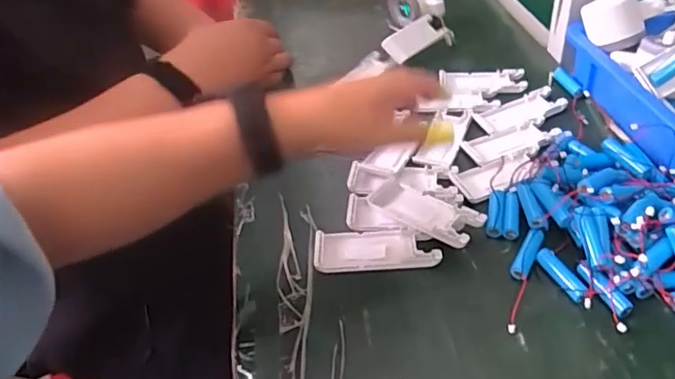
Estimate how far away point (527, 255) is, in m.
0.452
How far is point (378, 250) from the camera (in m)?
0.463
